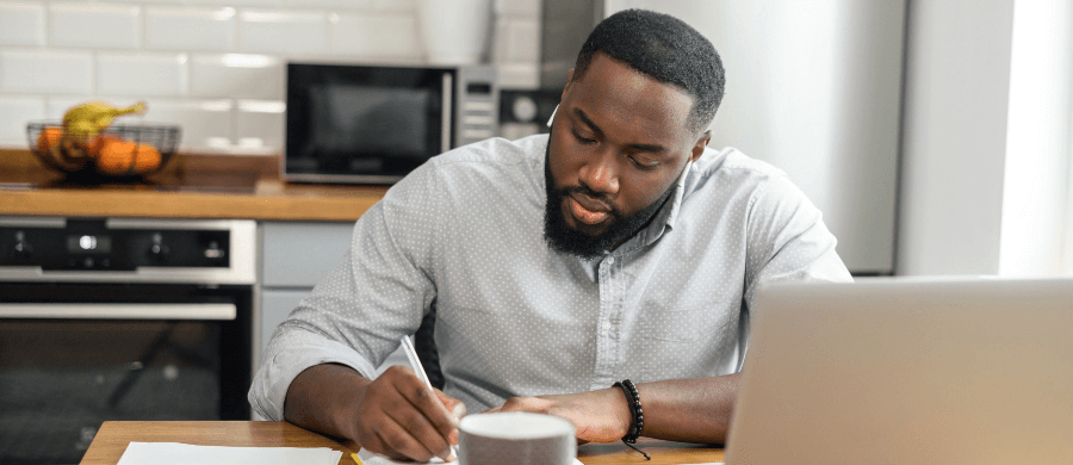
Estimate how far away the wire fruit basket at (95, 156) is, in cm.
221.5
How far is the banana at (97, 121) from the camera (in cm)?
223.2
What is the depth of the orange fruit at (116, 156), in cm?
220.5
